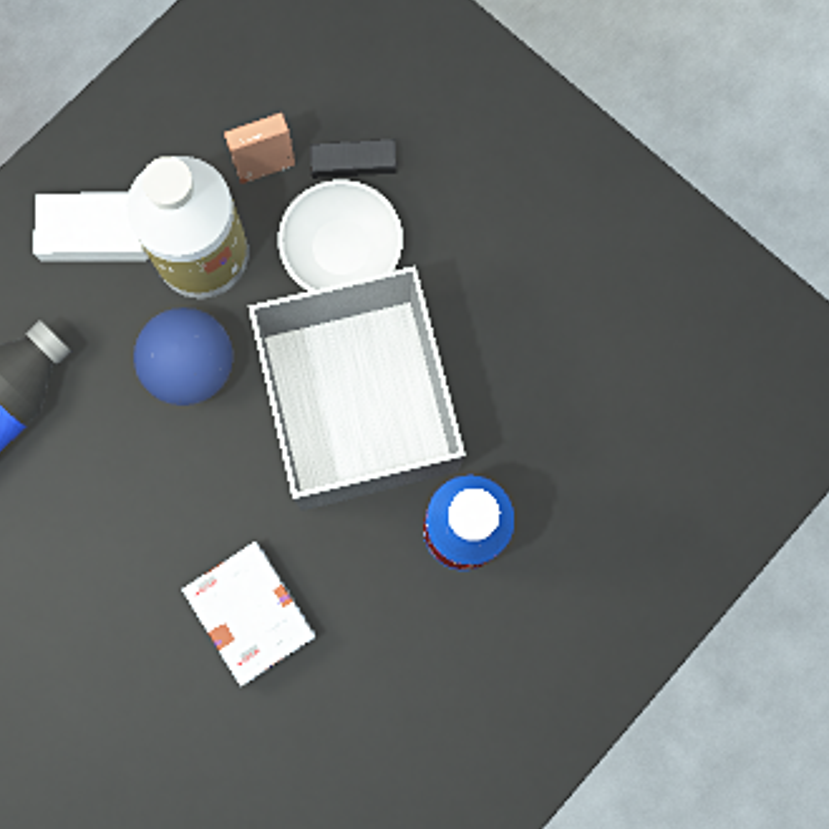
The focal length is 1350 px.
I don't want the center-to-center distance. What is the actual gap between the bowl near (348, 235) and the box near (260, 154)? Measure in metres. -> 0.03
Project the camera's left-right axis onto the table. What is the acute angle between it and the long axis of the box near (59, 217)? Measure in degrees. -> 1
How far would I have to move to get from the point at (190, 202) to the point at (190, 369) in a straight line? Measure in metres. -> 0.12
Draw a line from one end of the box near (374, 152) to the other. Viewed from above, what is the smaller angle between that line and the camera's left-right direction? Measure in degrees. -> 4
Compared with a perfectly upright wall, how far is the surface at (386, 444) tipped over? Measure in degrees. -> 90
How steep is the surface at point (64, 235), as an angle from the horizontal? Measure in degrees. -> 0
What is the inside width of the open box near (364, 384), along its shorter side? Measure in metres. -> 0.11
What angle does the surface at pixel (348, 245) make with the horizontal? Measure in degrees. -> 0
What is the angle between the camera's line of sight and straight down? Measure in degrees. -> 9
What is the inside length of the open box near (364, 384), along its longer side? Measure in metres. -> 0.12
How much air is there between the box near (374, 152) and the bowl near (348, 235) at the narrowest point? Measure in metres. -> 0.01
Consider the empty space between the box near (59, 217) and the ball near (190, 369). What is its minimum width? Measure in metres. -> 0.05
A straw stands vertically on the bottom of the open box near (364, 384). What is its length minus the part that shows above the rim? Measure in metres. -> 0.09
